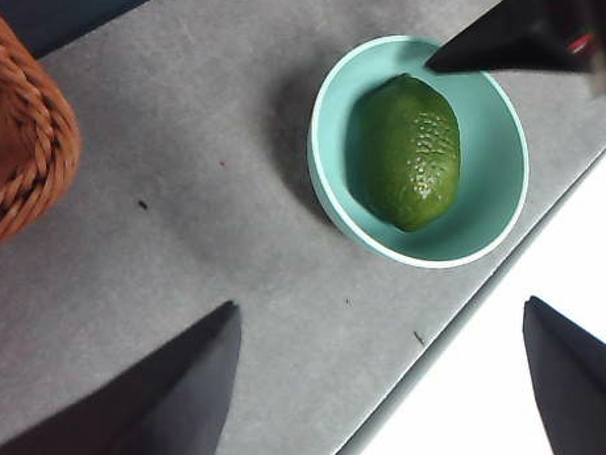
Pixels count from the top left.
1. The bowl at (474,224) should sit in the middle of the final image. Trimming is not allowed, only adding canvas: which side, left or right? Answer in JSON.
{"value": "right"}
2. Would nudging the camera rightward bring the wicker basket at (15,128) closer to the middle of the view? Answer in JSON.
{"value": "no"}
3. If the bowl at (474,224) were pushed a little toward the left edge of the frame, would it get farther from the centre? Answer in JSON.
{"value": "no"}
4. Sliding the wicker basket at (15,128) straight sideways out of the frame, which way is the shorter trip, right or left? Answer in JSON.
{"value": "left"}
